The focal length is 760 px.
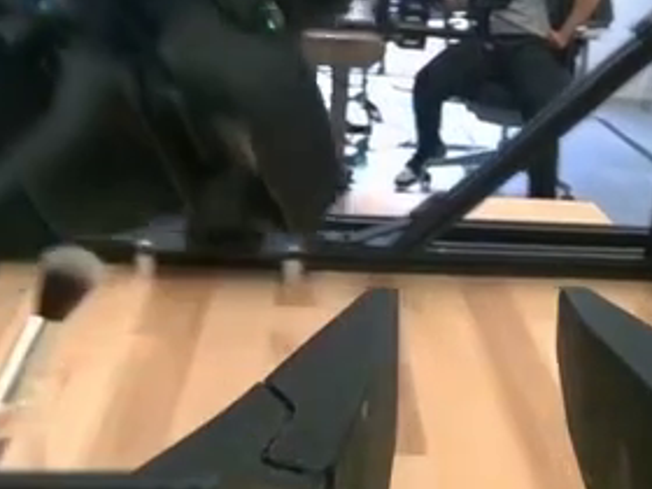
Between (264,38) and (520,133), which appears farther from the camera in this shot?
(520,133)

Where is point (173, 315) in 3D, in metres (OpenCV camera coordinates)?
(-0.099, 0.046, 0.519)

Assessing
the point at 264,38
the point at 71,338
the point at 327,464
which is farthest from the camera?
the point at 71,338

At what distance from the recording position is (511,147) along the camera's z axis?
56.1cm

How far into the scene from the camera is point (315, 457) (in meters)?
0.062

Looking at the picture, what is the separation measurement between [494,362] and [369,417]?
0.418m

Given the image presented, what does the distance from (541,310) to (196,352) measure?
244mm

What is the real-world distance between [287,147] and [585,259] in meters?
0.435

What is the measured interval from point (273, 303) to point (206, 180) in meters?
0.324

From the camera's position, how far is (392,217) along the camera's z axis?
64.3 cm

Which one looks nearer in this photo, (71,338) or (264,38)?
(264,38)

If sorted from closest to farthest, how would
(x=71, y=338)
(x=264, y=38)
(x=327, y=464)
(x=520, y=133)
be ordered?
(x=327, y=464) < (x=264, y=38) < (x=71, y=338) < (x=520, y=133)

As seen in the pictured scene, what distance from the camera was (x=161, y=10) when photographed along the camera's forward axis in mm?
212

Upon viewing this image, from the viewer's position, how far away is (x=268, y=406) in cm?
7.1

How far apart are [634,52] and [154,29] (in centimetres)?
42.4

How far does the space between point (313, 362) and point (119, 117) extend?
0.490 feet

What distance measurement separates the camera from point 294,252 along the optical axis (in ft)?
1.874

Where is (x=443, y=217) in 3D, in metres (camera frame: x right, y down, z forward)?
(0.093, -0.021, 0.587)

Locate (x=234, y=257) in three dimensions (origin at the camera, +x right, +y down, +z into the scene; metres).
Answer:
(-0.068, 0.009, 0.586)

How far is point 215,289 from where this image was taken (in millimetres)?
556

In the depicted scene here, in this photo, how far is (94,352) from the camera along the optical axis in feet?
1.557

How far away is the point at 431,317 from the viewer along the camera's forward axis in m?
0.530
